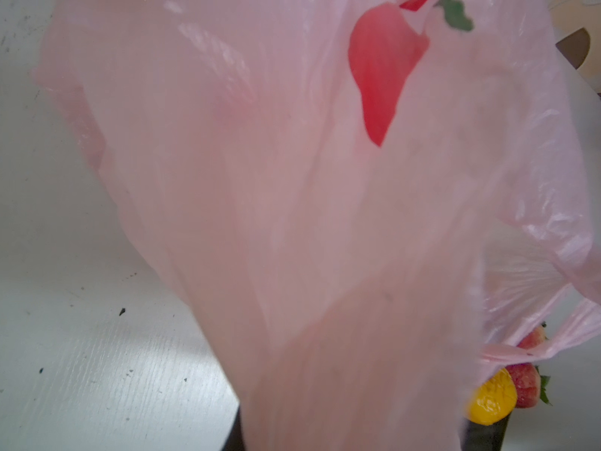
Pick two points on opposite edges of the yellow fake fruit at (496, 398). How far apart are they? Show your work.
Physical span ≈ 5.1 cm
Opposite edges: (469, 420), (514, 384)
Apparent span = √((514 − 469)² + (420 − 384)²) = 58 px
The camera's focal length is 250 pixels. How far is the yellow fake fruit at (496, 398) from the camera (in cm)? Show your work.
Depth = focal length × physical span / apparent span = 250 × 5.1 / 58 = 22.0 cm
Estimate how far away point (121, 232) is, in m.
0.180
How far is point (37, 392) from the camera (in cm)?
15.6
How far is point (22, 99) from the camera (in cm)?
16.4
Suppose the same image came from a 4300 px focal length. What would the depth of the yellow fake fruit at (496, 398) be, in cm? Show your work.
Depth = focal length × physical span / apparent span = 4300 × 5.1 / 58 = 378.1 cm
